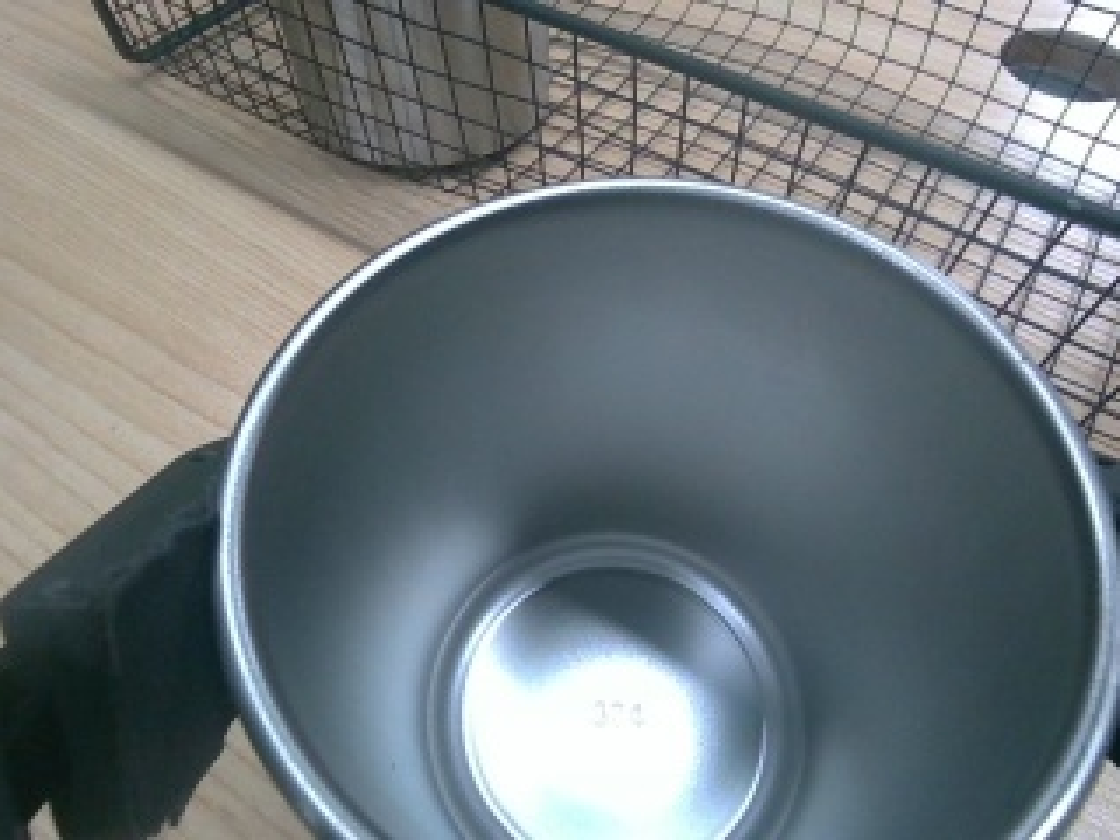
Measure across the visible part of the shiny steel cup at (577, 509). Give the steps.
Actual span ≈ 7.9 cm
Edges: (225, 509), (1104, 509)
Span in the image = 1104 - 225 = 879 px
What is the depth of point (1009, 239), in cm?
23.8
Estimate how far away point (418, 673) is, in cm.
9.7
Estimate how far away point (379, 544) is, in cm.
9.1
